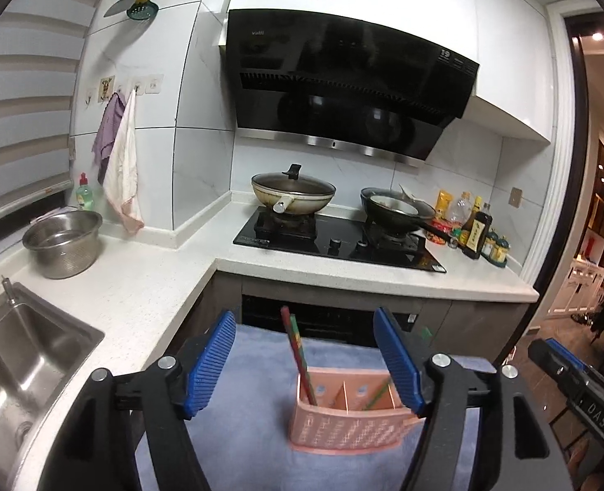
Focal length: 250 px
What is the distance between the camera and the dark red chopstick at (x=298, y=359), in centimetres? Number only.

27.5

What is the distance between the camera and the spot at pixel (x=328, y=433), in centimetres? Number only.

26.3

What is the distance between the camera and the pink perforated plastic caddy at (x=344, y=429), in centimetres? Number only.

25.6

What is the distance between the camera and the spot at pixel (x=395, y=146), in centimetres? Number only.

102.1

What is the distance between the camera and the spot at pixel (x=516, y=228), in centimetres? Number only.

94.1

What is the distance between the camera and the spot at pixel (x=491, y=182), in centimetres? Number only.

113.7

